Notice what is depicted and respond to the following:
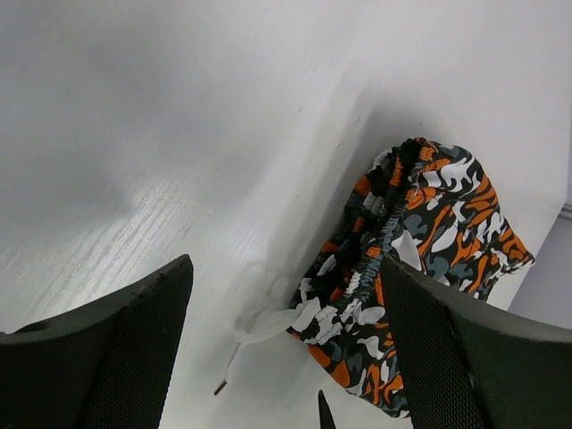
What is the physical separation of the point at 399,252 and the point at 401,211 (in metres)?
0.067

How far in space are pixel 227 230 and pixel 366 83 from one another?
0.460ft

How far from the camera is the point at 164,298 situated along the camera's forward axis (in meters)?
0.115

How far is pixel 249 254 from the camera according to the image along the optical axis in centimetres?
22.8

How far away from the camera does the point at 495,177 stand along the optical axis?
0.468 metres

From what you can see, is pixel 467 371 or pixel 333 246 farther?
pixel 333 246

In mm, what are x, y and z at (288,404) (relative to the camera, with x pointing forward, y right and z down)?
(322, 0, 171)

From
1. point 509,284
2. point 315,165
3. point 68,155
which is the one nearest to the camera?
point 68,155

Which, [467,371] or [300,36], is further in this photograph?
[300,36]

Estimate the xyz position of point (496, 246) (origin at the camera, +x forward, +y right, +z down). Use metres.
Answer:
(0.493, 0.292, 0.041)

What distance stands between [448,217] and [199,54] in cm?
27.5

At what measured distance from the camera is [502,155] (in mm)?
460

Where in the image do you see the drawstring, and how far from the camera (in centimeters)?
[269, 324], 25.2 centimeters

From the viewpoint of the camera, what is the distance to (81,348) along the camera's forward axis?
0.228ft

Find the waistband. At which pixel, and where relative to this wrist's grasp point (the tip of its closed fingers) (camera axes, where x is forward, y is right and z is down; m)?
(386, 220), offset (0.086, 0.067, -0.016)

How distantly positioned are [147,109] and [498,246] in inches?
19.81

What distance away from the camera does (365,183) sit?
0.881 ft

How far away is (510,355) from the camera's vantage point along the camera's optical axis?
0.061m

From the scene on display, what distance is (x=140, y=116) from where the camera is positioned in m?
0.157
